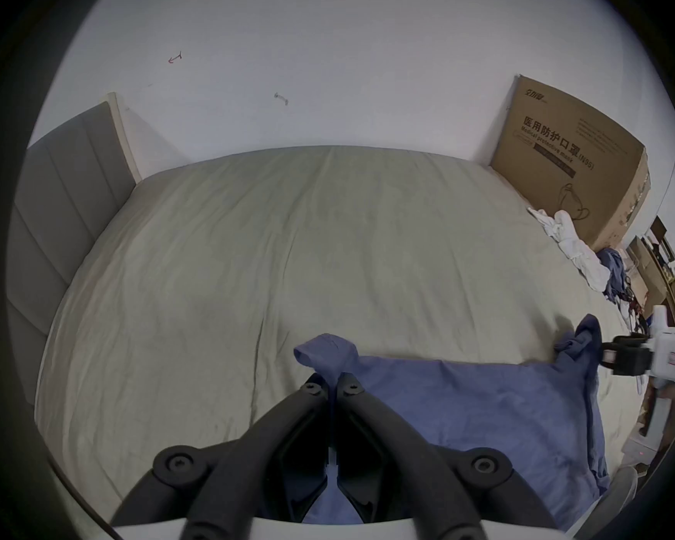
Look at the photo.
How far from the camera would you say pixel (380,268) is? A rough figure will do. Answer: 31 cm
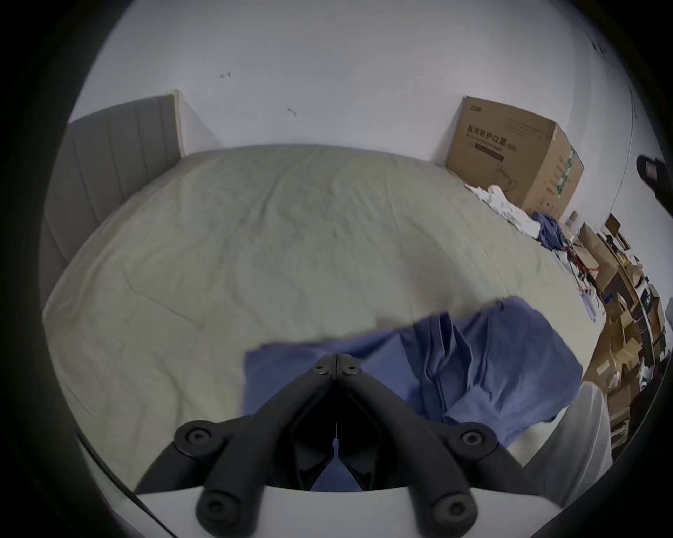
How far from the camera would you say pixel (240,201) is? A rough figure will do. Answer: 37 cm
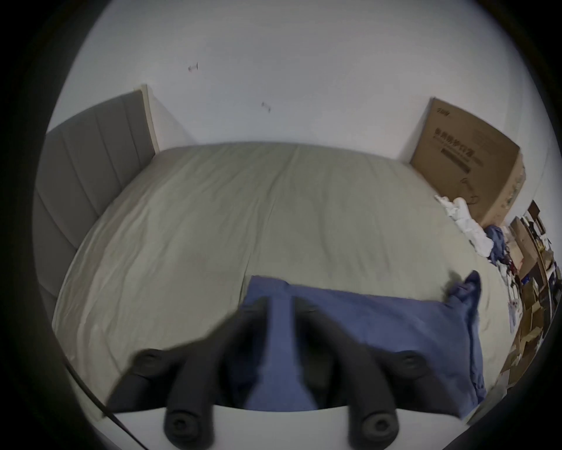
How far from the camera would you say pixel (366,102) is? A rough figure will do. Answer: 59 cm
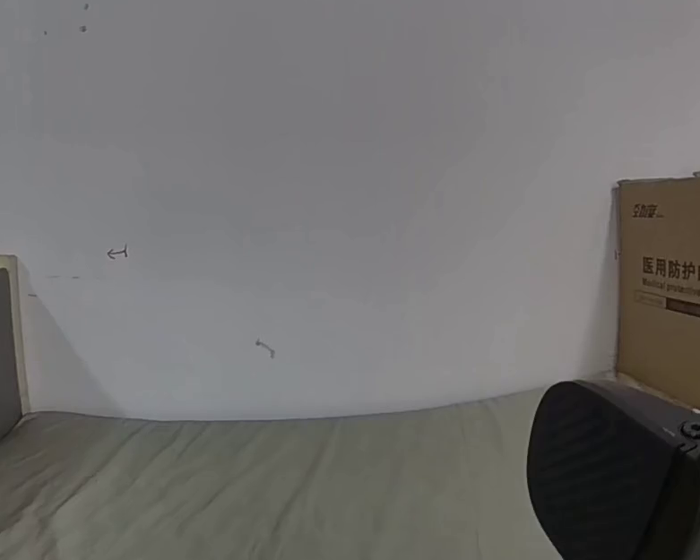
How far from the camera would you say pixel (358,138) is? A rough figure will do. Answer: 111 cm
